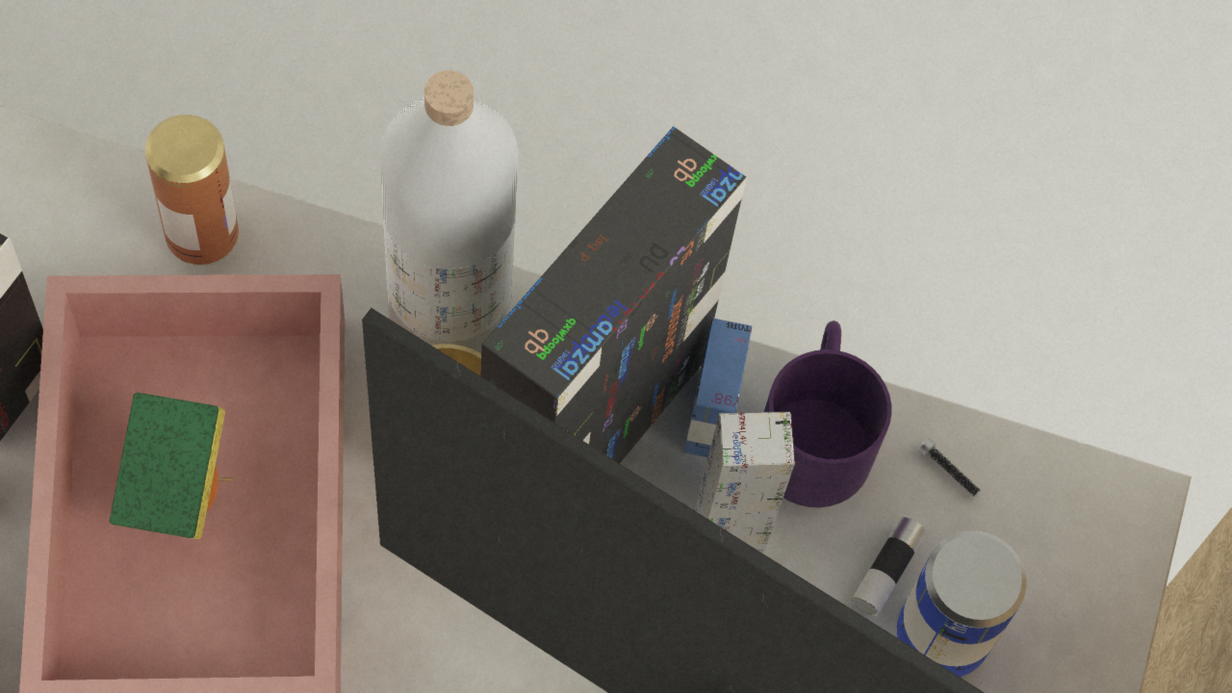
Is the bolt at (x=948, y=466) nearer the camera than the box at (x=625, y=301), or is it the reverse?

The box

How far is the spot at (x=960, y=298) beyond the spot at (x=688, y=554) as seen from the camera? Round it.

129 centimeters

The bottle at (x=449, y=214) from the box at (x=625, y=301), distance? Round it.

14 centimeters

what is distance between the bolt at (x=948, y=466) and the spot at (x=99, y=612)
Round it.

60 centimeters

